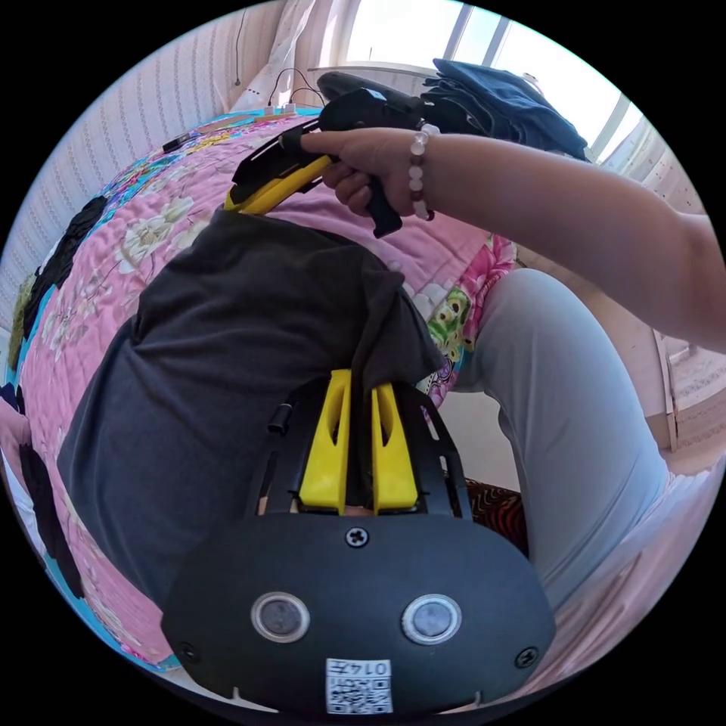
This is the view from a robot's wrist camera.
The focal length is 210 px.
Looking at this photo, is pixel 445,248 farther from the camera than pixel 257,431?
Yes.
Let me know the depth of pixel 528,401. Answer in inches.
7.8 in.
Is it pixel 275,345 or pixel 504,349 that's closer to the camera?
Pixel 275,345.
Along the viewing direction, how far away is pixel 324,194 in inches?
8.4 in.
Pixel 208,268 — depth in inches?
5.7 in.
